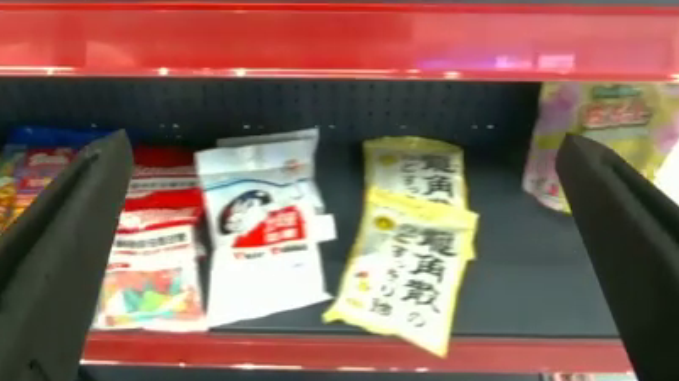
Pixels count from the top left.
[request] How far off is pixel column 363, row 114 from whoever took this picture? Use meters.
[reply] 0.759 m
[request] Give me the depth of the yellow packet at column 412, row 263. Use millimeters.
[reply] 647 mm
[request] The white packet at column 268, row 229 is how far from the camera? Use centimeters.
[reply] 64.5 cm
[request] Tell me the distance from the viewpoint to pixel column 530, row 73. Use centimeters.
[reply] 31.1 cm
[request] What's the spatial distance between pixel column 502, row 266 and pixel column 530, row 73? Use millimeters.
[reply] 409 mm
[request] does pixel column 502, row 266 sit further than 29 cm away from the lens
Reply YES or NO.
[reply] YES
